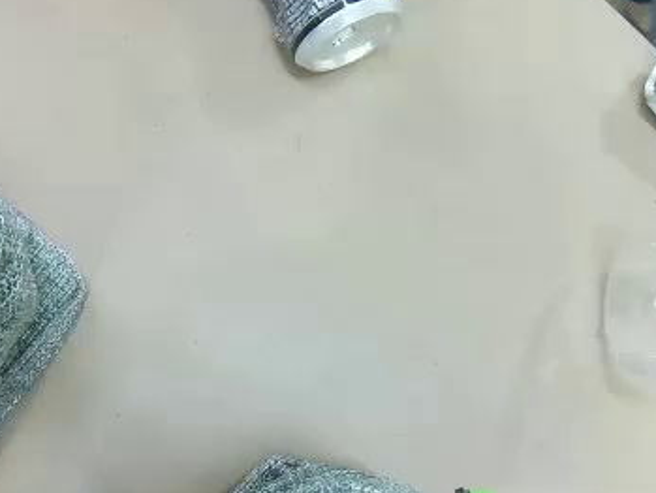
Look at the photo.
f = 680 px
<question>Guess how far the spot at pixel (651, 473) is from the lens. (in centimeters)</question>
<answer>About 30.0 cm</answer>
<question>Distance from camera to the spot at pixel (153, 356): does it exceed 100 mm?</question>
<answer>Yes</answer>
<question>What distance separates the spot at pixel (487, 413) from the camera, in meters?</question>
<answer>About 0.285 m</answer>
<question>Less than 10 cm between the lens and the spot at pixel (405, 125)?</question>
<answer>No</answer>
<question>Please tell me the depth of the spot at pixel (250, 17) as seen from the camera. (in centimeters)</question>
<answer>About 30.5 cm</answer>
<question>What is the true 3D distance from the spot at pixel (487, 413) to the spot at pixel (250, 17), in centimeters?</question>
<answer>About 20.8 cm</answer>
